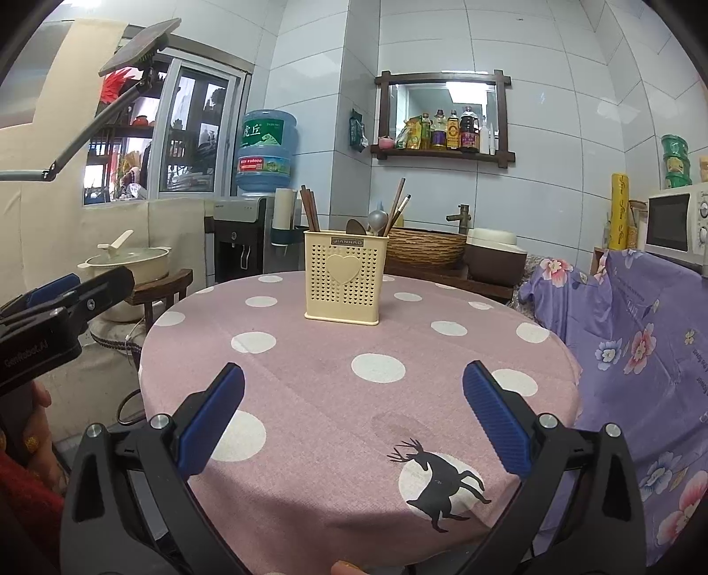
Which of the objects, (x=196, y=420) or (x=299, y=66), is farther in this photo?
(x=299, y=66)

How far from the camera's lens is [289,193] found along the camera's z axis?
1.03 meters

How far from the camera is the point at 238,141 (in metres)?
1.19

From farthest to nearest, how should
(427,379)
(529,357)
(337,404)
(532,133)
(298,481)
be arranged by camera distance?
(532,133), (529,357), (427,379), (337,404), (298,481)

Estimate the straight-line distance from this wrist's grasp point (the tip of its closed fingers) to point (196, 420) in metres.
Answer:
0.08

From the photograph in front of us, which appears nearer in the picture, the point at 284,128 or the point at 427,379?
the point at 427,379

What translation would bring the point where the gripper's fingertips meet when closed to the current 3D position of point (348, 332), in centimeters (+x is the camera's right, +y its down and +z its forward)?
(-0.9, 3.9, 31.7)

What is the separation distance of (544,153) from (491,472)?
57.58 inches

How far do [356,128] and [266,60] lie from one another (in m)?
0.78

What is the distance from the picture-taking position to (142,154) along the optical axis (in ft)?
2.78

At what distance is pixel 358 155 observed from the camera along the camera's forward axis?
131.3cm

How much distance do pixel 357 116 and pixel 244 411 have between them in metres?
1.38

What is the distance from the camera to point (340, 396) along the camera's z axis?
279 mm

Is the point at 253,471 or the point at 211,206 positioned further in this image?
the point at 211,206

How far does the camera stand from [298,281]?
742mm

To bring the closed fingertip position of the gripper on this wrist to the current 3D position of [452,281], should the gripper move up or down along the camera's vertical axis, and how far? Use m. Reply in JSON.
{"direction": "up", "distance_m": 0.053}

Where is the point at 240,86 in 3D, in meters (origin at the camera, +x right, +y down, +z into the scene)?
(-0.602, -1.069, 1.073)

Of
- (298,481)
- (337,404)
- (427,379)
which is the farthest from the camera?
(427,379)

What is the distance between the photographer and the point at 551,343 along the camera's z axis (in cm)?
39.8

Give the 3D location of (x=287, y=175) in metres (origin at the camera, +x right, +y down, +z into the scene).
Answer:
(-0.300, -0.514, 1.165)

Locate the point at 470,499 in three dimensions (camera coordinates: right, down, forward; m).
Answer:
(0.090, 0.163, 0.146)

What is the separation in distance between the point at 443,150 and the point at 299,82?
2.733 feet

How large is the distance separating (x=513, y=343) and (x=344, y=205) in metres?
1.06

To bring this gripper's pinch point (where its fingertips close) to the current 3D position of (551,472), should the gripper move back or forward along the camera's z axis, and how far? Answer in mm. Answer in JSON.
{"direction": "back", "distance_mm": 87}

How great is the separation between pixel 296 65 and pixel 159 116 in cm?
78.2

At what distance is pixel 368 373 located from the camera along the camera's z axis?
1.078 ft

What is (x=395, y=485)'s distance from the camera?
0.17 m
